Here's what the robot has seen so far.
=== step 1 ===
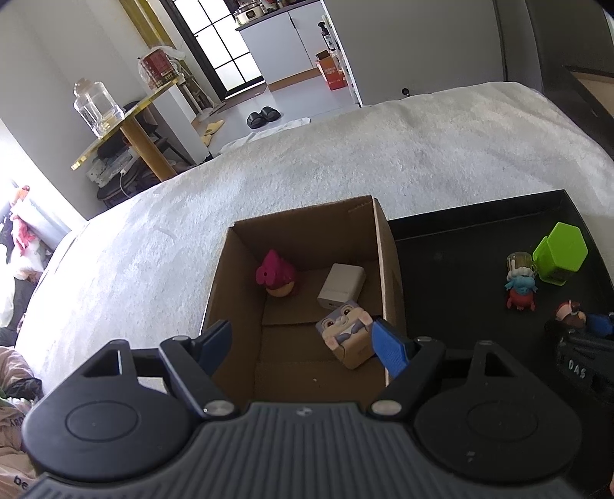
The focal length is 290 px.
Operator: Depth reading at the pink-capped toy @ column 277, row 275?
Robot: 27.1 centimetres.
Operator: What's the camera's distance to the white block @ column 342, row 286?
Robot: 27.6 centimetres.
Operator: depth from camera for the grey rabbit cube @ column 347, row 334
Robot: 22.4 centimetres.
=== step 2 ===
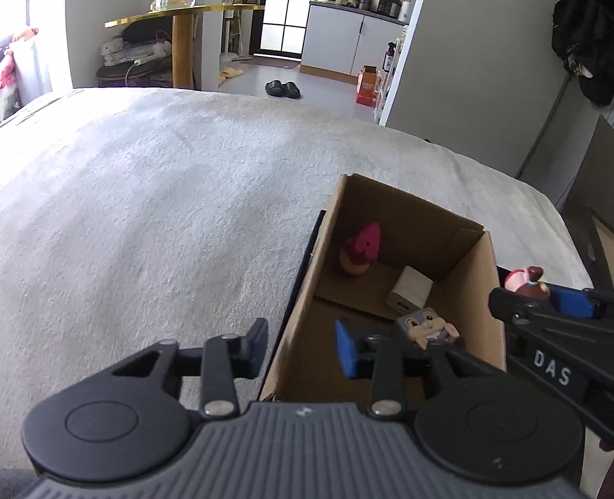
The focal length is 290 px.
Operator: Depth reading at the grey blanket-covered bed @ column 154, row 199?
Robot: 33.2 centimetres.
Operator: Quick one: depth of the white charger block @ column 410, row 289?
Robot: 25.7 centimetres.
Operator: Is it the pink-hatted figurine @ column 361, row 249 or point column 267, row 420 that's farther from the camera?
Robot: The pink-hatted figurine @ column 361, row 249.
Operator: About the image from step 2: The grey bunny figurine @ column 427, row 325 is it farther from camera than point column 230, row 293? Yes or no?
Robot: No.
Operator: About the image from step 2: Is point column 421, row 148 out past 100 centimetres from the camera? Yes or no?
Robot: No.
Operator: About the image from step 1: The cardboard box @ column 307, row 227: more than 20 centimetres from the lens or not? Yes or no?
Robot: Yes.
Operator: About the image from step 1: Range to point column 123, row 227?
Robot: 70.5 centimetres.
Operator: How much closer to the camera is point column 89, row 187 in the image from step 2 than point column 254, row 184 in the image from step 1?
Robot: 20.4 centimetres.
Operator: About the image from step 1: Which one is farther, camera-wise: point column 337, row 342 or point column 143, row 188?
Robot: Point column 143, row 188.
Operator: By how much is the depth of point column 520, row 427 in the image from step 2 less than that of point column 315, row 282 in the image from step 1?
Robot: 27.4 centimetres.
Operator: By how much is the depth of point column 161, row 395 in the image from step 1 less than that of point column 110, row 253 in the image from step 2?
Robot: 20.8 centimetres.
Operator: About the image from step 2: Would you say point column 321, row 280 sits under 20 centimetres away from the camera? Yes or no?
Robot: No.
